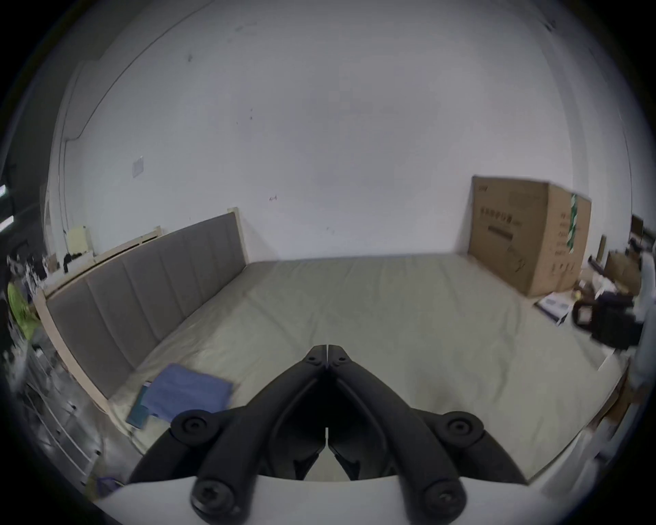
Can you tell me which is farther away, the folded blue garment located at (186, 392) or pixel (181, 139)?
pixel (181, 139)

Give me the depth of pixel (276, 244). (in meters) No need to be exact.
1.22

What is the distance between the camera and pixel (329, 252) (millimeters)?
1197

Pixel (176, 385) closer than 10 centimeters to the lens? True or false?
False.

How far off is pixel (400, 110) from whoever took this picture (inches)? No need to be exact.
33

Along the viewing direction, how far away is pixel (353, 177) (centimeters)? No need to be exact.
102

